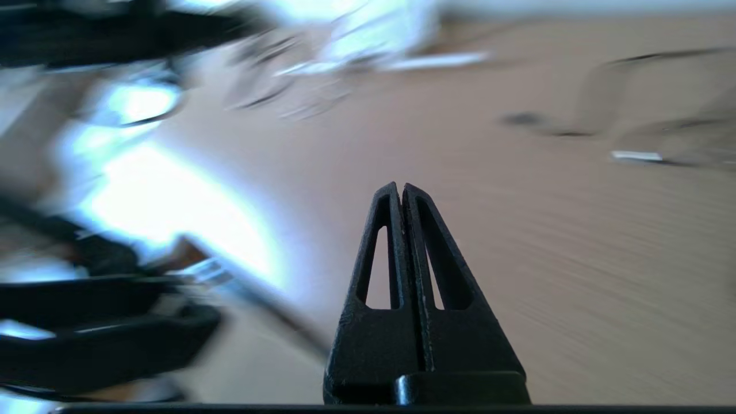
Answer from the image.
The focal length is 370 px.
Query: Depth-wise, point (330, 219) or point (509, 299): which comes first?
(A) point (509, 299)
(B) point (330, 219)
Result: A
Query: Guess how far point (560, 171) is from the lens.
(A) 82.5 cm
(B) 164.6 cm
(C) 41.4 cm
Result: C
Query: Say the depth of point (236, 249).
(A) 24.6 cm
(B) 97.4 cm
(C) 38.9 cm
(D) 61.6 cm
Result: D
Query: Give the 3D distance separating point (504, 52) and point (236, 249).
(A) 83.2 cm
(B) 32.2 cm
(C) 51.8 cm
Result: C
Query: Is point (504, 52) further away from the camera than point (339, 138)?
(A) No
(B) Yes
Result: A
